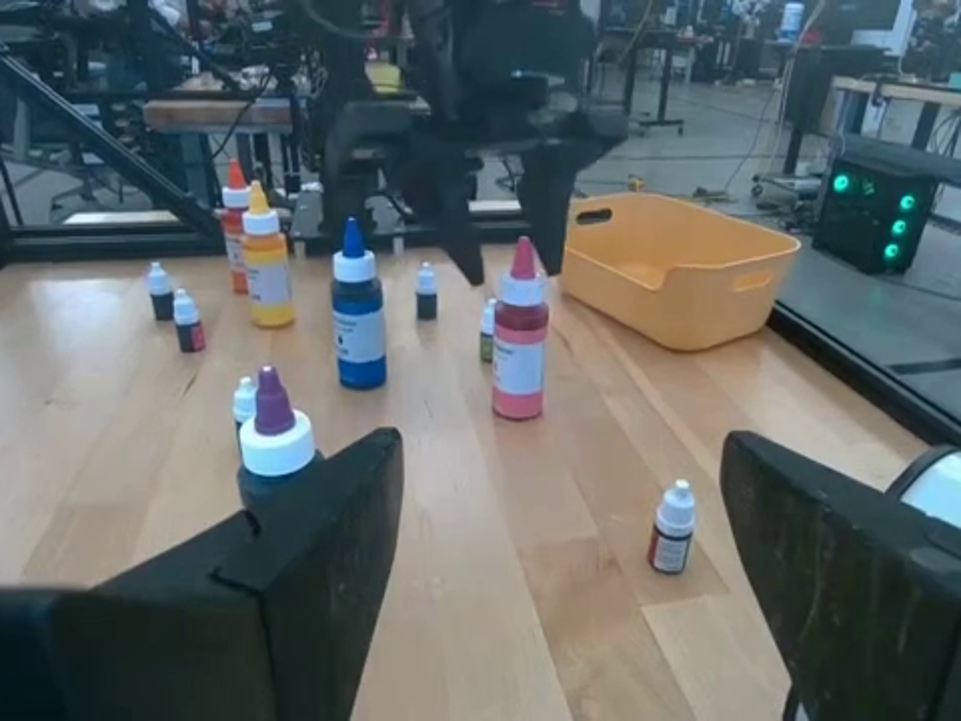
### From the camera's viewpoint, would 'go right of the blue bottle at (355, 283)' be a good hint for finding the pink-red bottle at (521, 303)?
yes

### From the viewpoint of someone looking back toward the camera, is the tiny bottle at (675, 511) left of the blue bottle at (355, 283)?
yes

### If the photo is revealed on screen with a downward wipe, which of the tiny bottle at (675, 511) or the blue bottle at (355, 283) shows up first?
the blue bottle

